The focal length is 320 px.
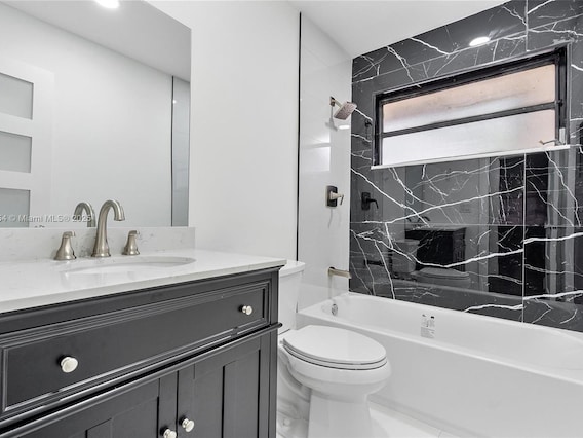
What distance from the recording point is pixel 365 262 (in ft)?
9.27

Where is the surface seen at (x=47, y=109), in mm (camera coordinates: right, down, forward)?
(-806, -361, 1057)

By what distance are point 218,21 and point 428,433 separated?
235cm

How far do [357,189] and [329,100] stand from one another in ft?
2.63

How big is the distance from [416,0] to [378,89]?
732 millimetres

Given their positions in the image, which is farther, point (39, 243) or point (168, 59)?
point (168, 59)

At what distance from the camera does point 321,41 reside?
253cm

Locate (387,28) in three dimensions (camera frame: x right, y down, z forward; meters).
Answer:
(0.74, -1.47, 2.50)

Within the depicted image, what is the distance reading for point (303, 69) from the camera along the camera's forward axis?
2311mm

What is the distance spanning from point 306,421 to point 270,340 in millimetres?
905

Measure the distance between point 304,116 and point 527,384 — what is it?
196cm

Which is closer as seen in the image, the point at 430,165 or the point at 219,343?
the point at 219,343

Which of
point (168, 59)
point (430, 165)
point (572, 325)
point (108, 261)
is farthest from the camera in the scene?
point (430, 165)

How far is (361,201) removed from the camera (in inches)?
113

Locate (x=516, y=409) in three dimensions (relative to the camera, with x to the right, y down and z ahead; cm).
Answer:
(103, 87, 149)

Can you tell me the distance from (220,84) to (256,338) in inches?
49.8

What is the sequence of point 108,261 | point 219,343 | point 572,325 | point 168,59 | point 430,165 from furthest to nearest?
point 430,165 → point 572,325 → point 168,59 → point 108,261 → point 219,343

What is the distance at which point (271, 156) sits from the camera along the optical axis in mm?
2028

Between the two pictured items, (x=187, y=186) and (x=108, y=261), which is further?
(x=187, y=186)

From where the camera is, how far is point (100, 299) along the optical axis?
647 millimetres

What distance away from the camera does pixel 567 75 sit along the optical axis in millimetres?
2055

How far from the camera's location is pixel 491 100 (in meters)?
2.45

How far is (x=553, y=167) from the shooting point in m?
2.05
